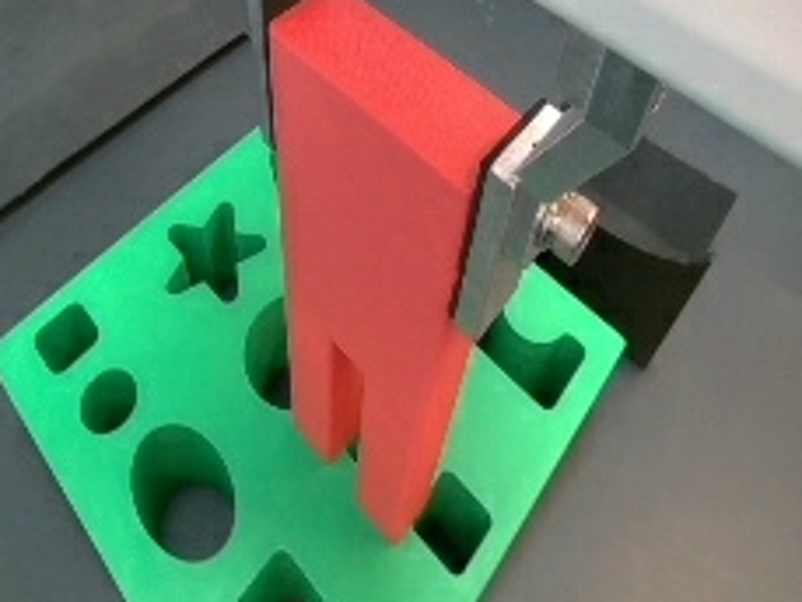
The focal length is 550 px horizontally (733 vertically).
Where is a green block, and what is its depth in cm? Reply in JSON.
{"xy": [152, 376], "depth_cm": 26.2}
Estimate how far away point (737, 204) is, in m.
0.39
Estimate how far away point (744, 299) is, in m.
0.35
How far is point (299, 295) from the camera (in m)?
0.18
